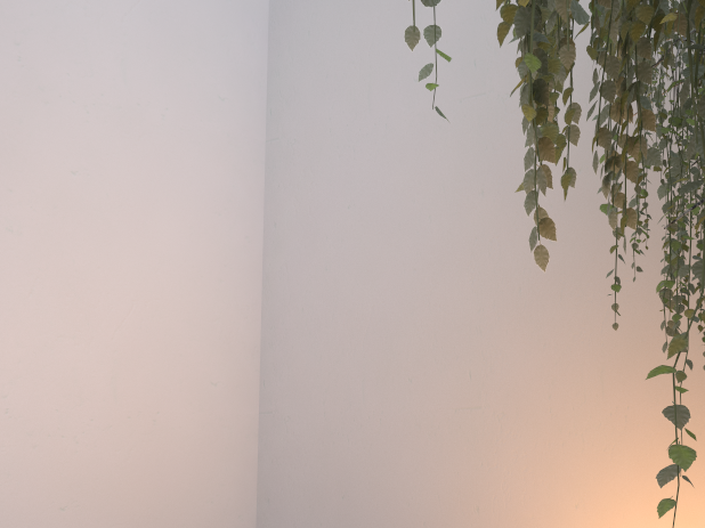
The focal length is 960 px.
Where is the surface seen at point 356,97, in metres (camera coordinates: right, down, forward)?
(0.01, -0.50, 3.07)

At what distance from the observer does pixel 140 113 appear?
294 centimetres

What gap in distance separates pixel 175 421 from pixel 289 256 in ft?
2.05

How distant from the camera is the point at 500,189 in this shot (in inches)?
105

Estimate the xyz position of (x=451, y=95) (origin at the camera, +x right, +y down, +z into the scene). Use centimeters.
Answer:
(27, -48, 283)

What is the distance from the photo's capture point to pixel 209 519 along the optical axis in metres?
2.95

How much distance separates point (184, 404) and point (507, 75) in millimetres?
1314

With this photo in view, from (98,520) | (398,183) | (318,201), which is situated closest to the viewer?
(98,520)

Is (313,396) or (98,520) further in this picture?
(313,396)

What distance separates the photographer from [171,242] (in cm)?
297

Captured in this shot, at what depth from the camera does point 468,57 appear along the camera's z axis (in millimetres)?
2808

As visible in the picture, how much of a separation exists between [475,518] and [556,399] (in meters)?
0.41

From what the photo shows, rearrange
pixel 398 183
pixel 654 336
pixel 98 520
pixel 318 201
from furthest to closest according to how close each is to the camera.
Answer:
pixel 318 201 > pixel 398 183 > pixel 98 520 > pixel 654 336

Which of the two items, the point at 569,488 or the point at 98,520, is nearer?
the point at 569,488

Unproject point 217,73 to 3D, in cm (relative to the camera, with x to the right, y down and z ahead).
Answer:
(-41, -57, 318)

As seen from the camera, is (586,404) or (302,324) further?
(302,324)

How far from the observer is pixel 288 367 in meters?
3.09

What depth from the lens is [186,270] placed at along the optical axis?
9.83ft

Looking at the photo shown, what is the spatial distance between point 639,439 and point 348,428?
3.12 feet

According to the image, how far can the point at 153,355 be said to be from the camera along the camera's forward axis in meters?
2.87

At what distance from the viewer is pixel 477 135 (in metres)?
2.75

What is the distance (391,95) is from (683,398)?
1309 mm

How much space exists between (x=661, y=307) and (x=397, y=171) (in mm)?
957
